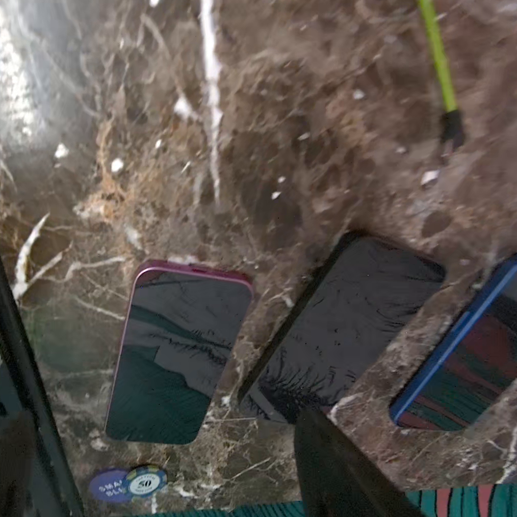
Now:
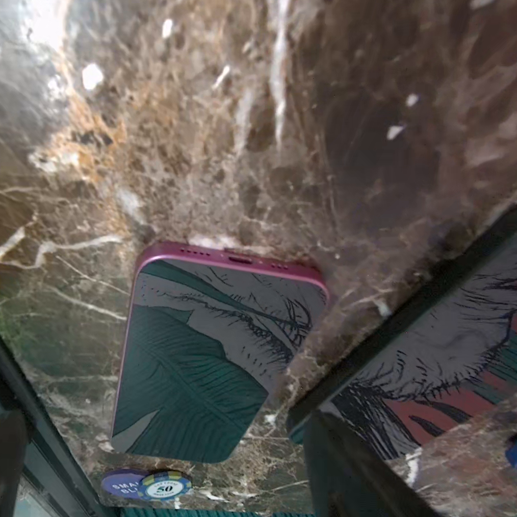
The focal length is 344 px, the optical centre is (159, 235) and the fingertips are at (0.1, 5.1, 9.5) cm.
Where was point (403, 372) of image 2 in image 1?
[307, 350]
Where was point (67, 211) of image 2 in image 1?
[92, 241]
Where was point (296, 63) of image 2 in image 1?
[223, 161]
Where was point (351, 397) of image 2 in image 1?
[275, 380]
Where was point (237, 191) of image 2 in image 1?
[196, 227]
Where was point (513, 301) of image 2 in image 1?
[358, 296]
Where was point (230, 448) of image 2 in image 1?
[197, 431]
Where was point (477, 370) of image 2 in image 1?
[351, 345]
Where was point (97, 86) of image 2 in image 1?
[119, 170]
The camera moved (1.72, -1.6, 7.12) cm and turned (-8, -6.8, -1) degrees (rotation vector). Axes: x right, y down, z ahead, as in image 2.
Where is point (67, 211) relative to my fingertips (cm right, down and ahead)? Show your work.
Same point in image 1: (92, 241)
Lens distortion: small
With the camera's turn undone = (92, 241) rotated by (8, 6.8, 1) degrees = (134, 192)
Shift in x = 134 − 67 = 67 px
Pixels from centre = 134 − 159 = -25 px
Depth = (focal length × move right − pixels from centre × move ahead) ÷ shift = (344 × 1.72 − (-25) × 7.12) ÷ 67 = (591.68 − (-178)) ÷ 67 = 769.68 ÷ 67 = 11.5 cm
Right of the camera = (x − centre x) × depth ÷ focal length = (67 − 159) × 11.5 ÷ 344 = -3.1 cm
Down from the camera = (y − centre y) × depth ÷ focal length = (211 − 235) × 11.5 ÷ 344 = -0.8 cm
Offset = (right, down, depth) − fingertips = (-3.1, -0.8, 11.5) − (0.1, 5.1, 9.5) = (-3.2, -5.9, 2.0) cm
Between the fingers? no
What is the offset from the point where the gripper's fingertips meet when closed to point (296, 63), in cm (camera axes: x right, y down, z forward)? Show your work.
Same point in image 1: (223, 161)
Lens distortion: small
With the camera's turn undone = (223, 161) rotated by (8, 6.8, 1) degrees = (272, 107)
Shift in y = 107 − 63 = 44 px
Pixels from centre = 107 − 235 = -128 px
Depth = (focal length × move down − pixels from centre × move ahead) ÷ shift = (344 × (-1.6) − (-128) × 7.12) ÷ 44 = (-550.4 − (-911.36)) ÷ 44 = 360.96 ÷ 44 = 8.2 cm
Right of the camera ≈ 3.3 cm
Down from the camera ≈ -3.8 cm
Offset = (right, down, depth) − fingertips = (3.3, -3.8, 8.2) − (0.1, 5.1, 9.5) = (3.2, -8.9, -1.3) cm
Between the fingers? no
